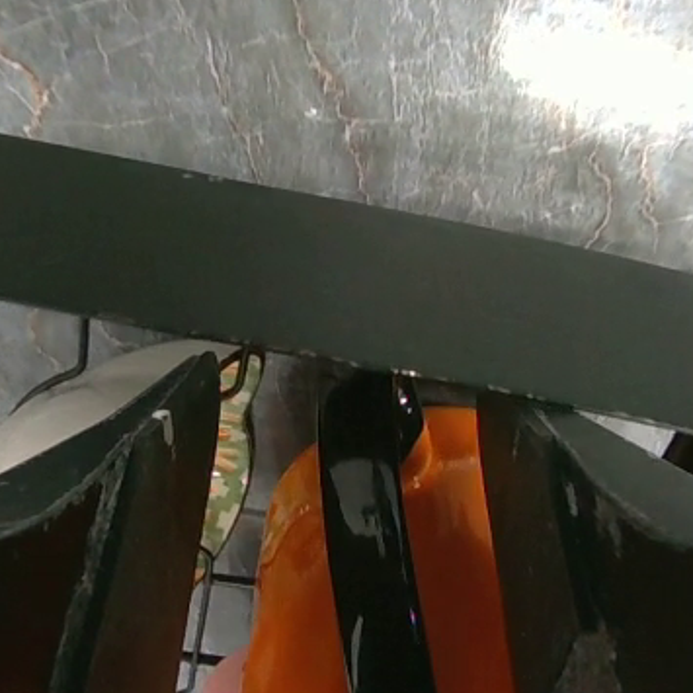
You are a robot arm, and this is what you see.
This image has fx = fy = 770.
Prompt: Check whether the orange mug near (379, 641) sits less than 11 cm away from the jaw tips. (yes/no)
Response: yes

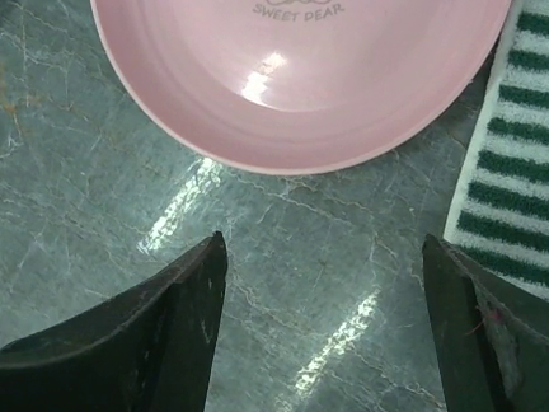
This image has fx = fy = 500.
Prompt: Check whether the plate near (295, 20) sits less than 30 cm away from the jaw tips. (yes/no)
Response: yes

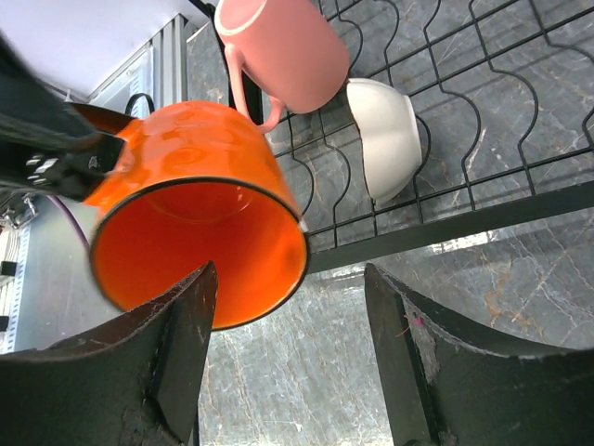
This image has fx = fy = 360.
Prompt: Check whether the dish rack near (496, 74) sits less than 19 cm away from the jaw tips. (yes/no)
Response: no

